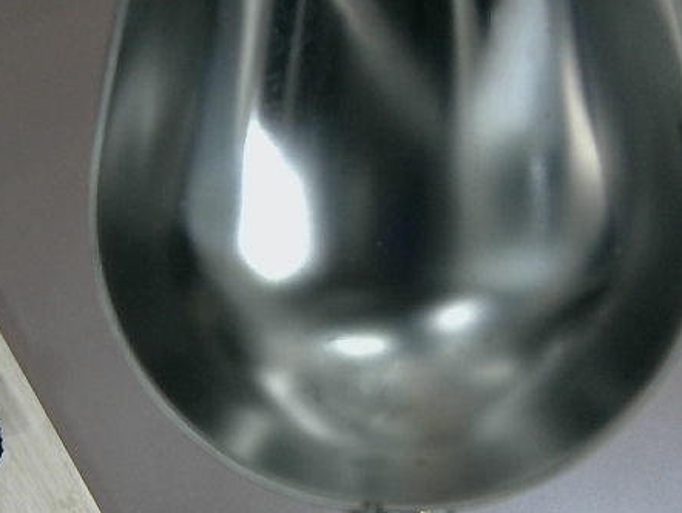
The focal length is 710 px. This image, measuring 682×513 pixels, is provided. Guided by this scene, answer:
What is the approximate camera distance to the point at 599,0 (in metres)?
0.14

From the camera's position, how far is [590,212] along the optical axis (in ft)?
0.39

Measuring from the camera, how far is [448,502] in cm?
8.4

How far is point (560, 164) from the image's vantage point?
0.12 meters

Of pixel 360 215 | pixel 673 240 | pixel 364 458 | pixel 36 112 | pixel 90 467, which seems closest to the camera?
pixel 364 458

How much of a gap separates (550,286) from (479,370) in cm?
1.9

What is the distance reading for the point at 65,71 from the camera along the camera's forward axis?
32.8cm

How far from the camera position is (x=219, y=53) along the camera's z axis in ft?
0.39

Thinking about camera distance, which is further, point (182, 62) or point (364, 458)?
point (182, 62)

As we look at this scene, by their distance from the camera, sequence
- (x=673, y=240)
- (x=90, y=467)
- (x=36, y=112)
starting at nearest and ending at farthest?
(x=673, y=240) → (x=36, y=112) → (x=90, y=467)

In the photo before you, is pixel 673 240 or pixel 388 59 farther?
pixel 673 240

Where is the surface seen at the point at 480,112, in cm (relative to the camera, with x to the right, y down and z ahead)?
(2.3, -2.4, 11.9)

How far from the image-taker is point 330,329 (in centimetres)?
10.3

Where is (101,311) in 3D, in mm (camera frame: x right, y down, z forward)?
(-123, 28, 361)

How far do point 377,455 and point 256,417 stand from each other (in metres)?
0.02

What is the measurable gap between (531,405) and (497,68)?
0.184 feet

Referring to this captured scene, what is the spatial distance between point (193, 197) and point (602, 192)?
6.7 centimetres

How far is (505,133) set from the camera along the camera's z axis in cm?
11.8

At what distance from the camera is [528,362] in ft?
0.34

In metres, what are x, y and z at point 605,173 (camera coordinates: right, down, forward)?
(0.044, -0.014, 0.121)

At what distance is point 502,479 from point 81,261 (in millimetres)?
301

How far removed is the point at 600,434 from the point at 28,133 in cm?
30.6

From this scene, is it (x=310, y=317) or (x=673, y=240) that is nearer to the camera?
(x=310, y=317)
